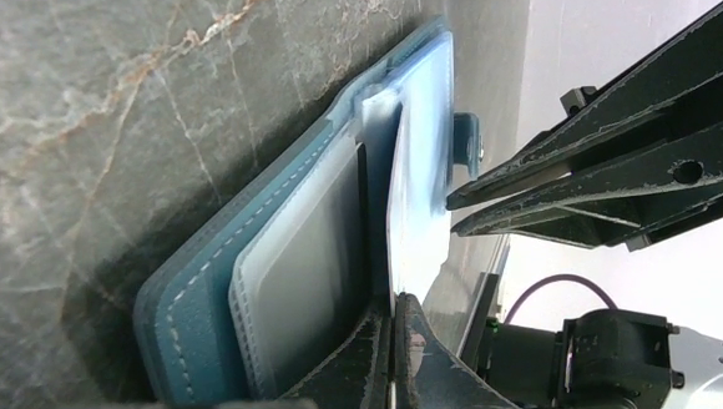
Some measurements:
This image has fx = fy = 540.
The z-distance from the camera to pixel [411, 319] is 4.6 inches.
Pixel [221, 76] sits 3.4 inches from the camera.
Pixel [673, 286] has a depth from the camera of 26.3 inches.
